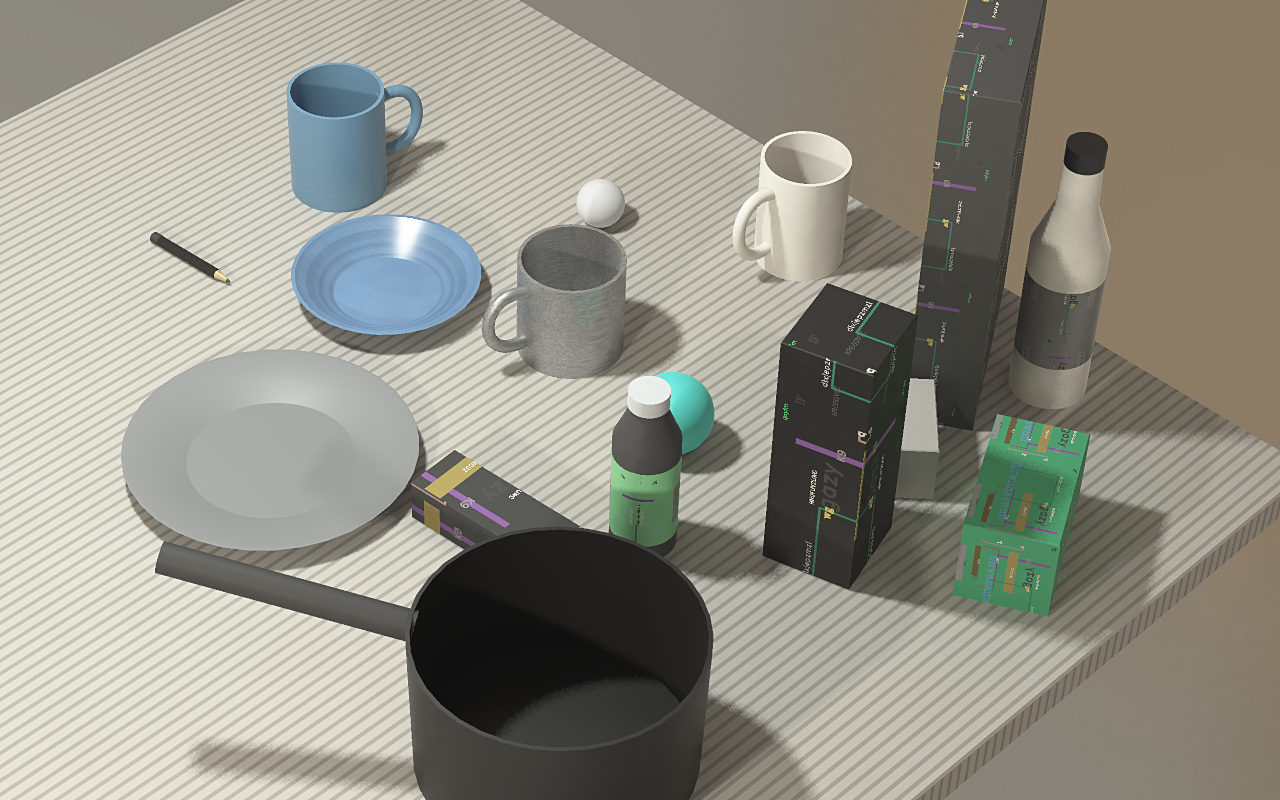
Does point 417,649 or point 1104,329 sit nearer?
point 417,649

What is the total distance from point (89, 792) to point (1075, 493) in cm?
71.9

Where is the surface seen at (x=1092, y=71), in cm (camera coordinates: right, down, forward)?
(64.0, -46.5, 415.3)

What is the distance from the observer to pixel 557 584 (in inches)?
78.95

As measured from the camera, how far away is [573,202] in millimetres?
2425

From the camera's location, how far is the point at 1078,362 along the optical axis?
2227 mm

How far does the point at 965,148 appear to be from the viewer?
6.763 ft

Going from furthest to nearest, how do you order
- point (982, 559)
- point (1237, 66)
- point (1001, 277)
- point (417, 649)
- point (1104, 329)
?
point (1237, 66) > point (1104, 329) > point (1001, 277) > point (982, 559) > point (417, 649)

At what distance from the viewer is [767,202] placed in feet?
7.62

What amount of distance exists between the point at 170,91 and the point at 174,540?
0.55 m

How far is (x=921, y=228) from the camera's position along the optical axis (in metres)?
3.87

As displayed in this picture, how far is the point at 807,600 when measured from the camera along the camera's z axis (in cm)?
209.1

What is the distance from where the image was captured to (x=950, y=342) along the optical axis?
2.18 meters

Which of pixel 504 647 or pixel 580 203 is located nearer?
pixel 504 647

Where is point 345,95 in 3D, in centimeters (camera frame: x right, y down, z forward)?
(-24.3, -25.1, 241.8)

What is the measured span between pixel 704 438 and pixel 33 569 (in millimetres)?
497

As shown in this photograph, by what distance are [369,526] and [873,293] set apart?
1.559ft

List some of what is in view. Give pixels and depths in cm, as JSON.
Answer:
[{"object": "bottle", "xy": [646, 468], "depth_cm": 205.4}]
